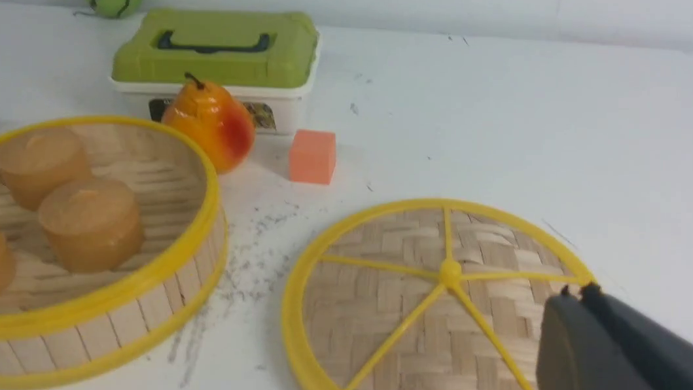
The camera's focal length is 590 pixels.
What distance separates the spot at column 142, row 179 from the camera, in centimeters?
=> The spot at column 142, row 179 sits about 48.6 centimeters away.
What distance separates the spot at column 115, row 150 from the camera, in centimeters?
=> The spot at column 115, row 150 sits about 50.0 centimeters away.
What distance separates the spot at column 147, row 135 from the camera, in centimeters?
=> The spot at column 147, row 135 sits about 48.5 centimeters away.
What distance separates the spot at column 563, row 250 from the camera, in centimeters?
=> The spot at column 563, row 250 sits about 43.4 centimeters away.
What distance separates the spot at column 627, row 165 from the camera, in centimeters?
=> The spot at column 627, row 165 sits about 53.7 centimeters away.
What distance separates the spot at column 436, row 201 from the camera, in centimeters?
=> The spot at column 436, row 201 sits about 48.4 centimeters away.
